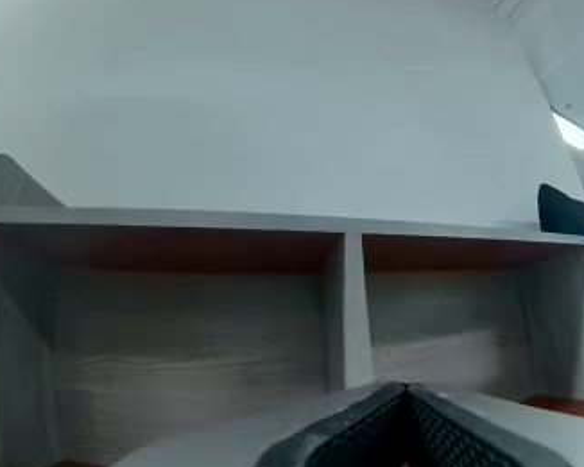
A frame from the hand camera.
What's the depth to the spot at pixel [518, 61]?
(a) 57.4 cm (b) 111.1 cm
a
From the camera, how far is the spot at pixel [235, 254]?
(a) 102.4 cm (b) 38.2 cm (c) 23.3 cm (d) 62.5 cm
c
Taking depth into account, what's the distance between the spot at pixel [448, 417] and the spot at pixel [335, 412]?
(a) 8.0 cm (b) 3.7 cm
b
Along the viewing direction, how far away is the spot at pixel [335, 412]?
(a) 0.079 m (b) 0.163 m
a
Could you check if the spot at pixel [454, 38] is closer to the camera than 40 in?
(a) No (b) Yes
b
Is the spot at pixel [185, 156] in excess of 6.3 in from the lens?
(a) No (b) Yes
b
